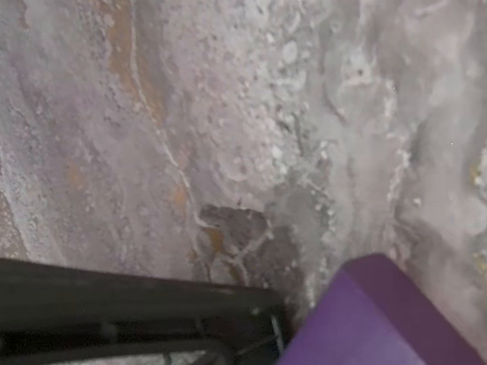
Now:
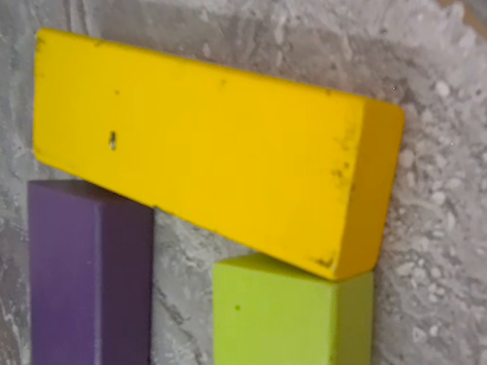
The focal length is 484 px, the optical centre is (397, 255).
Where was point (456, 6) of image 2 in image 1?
out of view
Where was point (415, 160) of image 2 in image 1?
out of view
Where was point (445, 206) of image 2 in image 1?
out of view
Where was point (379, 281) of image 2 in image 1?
out of view
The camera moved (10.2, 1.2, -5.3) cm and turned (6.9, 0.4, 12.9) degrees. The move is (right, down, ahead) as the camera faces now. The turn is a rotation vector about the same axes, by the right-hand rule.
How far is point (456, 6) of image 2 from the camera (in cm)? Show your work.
Same point in image 1: out of view, so can't triangulate
Depth ~ 8.4 cm
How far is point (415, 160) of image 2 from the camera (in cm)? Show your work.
Same point in image 1: out of view, so can't triangulate
Depth ~ 9.1 cm
